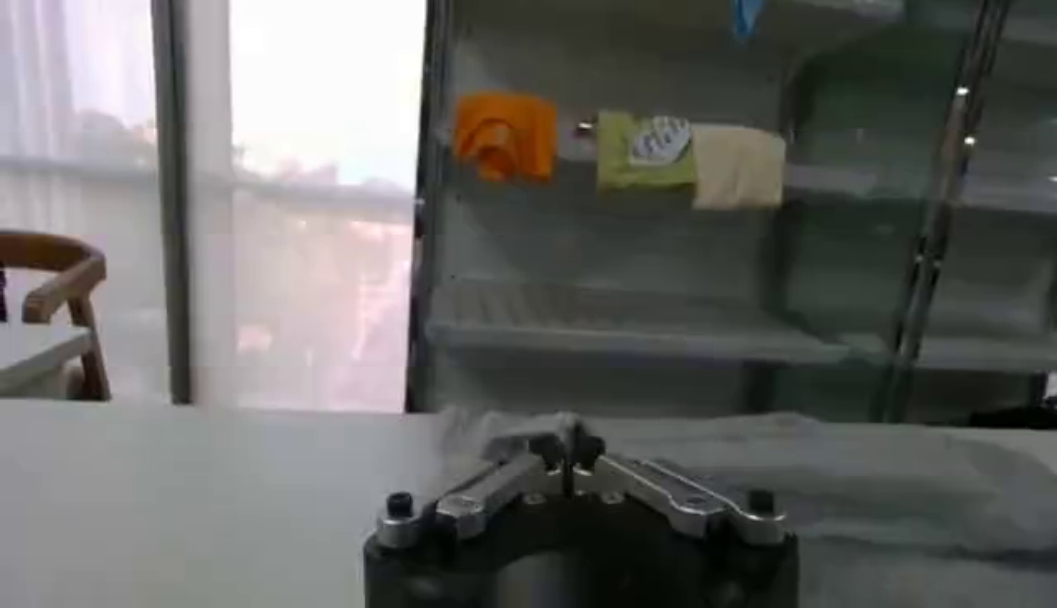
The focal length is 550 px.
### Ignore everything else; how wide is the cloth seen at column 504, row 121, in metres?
0.179 m.

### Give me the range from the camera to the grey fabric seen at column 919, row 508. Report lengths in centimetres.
42.3 cm.

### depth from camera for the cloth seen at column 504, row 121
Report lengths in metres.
0.943 m.

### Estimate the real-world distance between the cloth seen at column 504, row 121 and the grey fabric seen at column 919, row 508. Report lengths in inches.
30.9 in.

